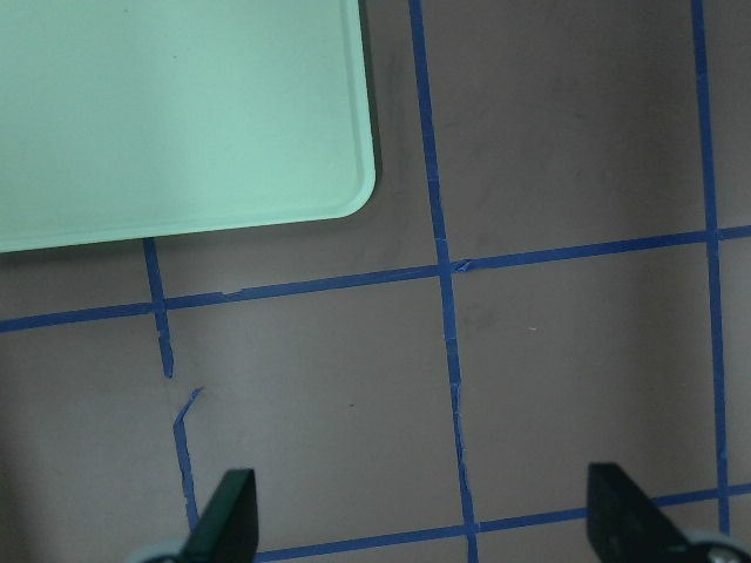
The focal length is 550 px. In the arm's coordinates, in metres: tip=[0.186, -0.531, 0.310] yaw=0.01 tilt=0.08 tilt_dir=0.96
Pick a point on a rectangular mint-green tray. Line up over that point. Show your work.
Rectangular mint-green tray: at (176, 110)
Where the gripper would land: (378, 335)
Error right in the picture: about -0.159 m
Error up in the picture: about 0.191 m
Picture right, in the arm's axes = (cos(yaw), sin(yaw)) = (cos(0.01), sin(0.01)) = (1.000, 0.010)
Picture up, in the arm's axes = (-sin(yaw), cos(yaw)) = (-0.010, 1.000)
Move = error right * picture right + error up * picture up = -0.159 * (1.000, 0.010) + 0.191 * (-0.010, 1.000) = (-0.161, 0.189) m
Goal = tip + move = (0.186, -0.531) + (-0.161, 0.189) = (0.025, -0.342) m
Distance to move = sqrt((-0.161)^2 + 0.189^2) = 0.248 m
Lined up to begin with (within 0.02 m)? 0.248 >= 0.02, so no
